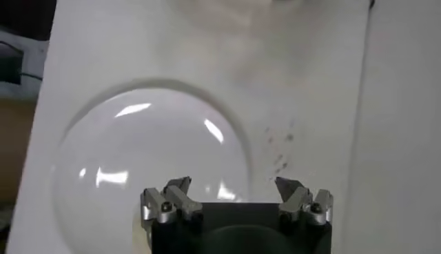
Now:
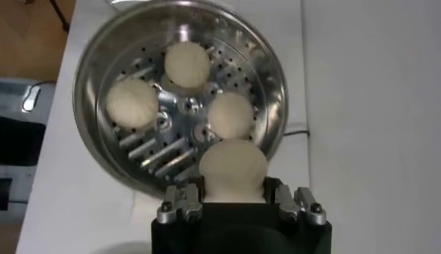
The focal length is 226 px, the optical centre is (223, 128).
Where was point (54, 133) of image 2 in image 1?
out of view
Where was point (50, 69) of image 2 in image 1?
out of view
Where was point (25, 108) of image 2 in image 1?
out of view
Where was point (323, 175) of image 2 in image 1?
[387, 43]
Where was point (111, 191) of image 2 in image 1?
[148, 23]
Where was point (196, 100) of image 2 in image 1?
out of view
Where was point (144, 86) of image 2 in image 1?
out of view
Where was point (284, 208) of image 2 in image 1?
on the gripper
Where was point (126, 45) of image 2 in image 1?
out of view
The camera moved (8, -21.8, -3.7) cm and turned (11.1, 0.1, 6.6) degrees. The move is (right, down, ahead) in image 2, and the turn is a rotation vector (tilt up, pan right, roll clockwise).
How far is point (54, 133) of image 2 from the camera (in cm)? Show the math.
Same point in image 1: out of view, so can't triangulate
Depth by eye ≈ 46.8 cm
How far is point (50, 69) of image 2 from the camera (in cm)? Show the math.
Same point in image 1: out of view, so can't triangulate
Depth by eye ≈ 117.4 cm
